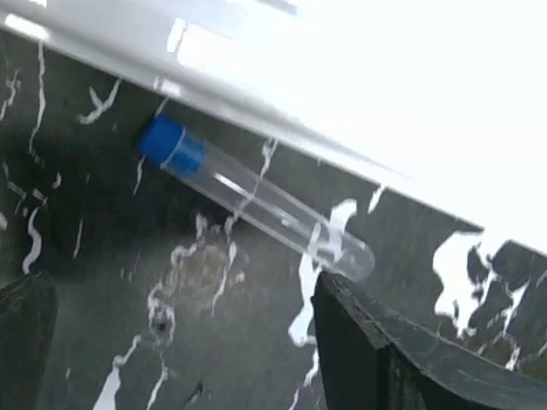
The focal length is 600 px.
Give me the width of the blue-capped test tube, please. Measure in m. It measures about 0.014 m.
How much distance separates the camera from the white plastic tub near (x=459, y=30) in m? It's about 0.167 m away.
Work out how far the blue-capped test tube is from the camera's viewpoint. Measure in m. Somewhere near 0.181 m.
